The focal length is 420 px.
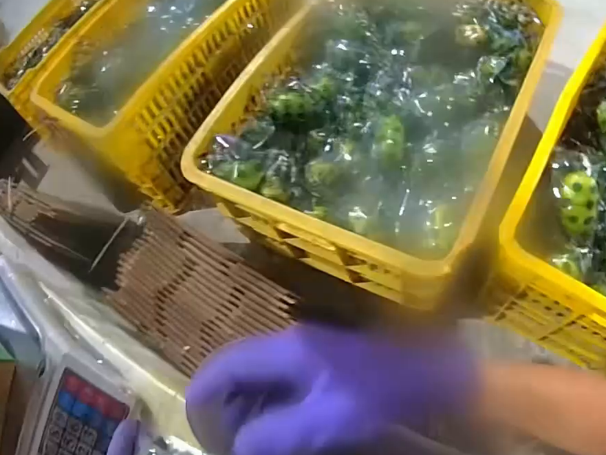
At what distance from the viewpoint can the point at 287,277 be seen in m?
0.833

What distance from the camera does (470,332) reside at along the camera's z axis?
67.2cm

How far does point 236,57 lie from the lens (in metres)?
0.845

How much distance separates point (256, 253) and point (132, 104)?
1.208 ft

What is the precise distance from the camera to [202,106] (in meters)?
0.825

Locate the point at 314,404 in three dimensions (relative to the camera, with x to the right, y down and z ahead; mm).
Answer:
(1, 90, 207)

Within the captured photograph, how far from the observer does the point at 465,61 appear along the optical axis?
0.697 m

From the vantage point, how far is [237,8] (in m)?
0.769

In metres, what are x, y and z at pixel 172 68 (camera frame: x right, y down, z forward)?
(-0.252, -0.273, 0.696)

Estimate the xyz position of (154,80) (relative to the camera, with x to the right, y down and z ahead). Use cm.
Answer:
(-27.3, -24.3, 67.0)

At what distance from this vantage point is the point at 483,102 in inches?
26.31

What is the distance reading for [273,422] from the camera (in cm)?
20.7

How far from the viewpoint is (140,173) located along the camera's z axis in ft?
2.528
